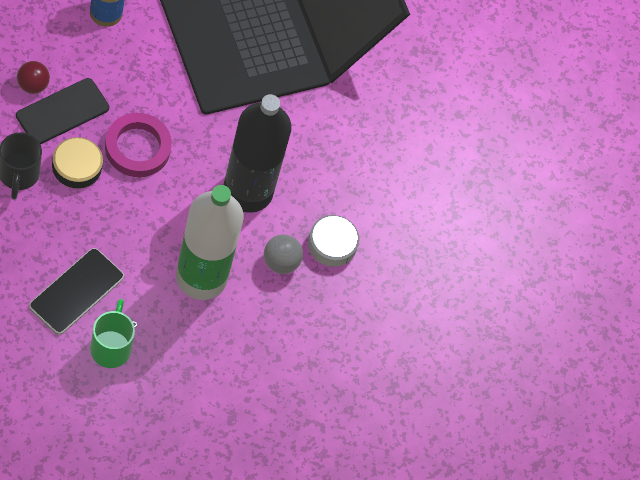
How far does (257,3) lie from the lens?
14.842 feet

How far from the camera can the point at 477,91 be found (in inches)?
178.13

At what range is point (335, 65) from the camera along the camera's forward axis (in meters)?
4.46

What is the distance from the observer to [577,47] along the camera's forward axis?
4595 mm

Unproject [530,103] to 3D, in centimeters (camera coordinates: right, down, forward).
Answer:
(37.5, -24.3, 452.9)

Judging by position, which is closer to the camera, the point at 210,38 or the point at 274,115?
the point at 274,115

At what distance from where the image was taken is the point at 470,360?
4.29m

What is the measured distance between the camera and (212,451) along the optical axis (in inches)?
163.58

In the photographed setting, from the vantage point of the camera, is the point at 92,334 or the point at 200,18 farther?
the point at 200,18

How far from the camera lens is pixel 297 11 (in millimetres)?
4530

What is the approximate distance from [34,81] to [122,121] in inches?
6.49

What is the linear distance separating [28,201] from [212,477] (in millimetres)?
578

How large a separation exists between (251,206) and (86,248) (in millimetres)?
290

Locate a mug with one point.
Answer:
(20, 162)

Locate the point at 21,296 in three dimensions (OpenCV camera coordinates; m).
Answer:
(-0.496, 0.094, 4.226)

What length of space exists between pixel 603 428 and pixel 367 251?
0.50 meters

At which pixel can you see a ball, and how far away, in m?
(33, 77), 4.349 m

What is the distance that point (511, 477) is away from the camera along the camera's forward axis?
4210 millimetres
